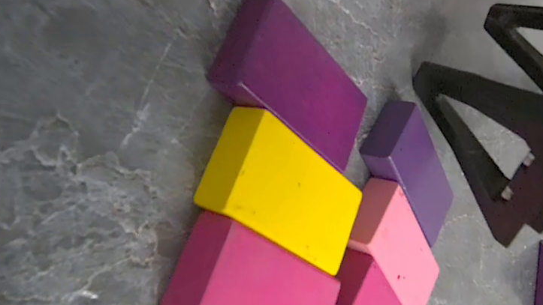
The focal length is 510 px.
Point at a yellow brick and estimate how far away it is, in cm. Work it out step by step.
Location: (268, 182)
Endpoints: (261, 235), (308, 146)
Span in the image = sqrt((308 - 261)^2 + (235 - 146)^2) = 101 px
Physical span ≈ 2.9 cm
Depth = focal length * physical span / span in the image = 510 * 2.9 / 101 = 14.6 cm
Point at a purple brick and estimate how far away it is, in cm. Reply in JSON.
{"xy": [273, 70], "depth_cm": 14.7}
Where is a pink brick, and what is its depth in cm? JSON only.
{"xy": [248, 294], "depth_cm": 14.4}
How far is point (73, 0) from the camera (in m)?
0.12
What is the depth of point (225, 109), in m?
0.15
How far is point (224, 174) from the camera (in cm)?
14.1
